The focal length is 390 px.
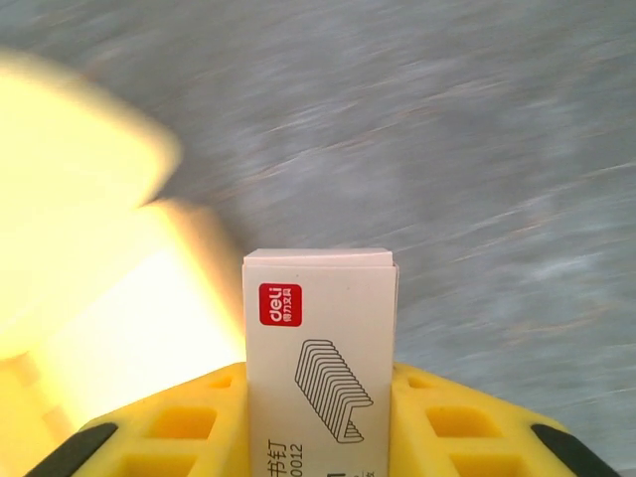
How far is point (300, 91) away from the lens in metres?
0.196

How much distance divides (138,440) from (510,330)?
0.164 m

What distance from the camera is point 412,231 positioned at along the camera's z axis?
18.5cm

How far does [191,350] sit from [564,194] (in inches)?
7.85

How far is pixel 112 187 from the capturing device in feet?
0.717

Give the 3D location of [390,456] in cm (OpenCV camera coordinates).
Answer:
(1.3, 4.3, 7.5)

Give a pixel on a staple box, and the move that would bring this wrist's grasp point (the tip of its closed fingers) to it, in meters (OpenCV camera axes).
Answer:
[320, 359], offset (-0.001, -0.010, -0.016)

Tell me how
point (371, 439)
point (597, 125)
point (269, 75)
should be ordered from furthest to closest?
point (269, 75), point (597, 125), point (371, 439)

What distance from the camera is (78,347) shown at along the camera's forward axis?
0.223 metres

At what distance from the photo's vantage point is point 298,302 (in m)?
0.076

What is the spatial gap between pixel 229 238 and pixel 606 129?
18.3 centimetres

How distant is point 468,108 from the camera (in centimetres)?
18.0

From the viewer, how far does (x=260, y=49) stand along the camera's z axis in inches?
7.87

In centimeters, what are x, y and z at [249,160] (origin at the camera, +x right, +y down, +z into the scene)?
(-3.7, -3.9, 20.2)

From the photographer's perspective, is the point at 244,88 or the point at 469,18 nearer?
the point at 469,18

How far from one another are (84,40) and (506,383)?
11.37 inches

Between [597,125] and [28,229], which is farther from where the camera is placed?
[28,229]

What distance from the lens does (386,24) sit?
0.187 metres
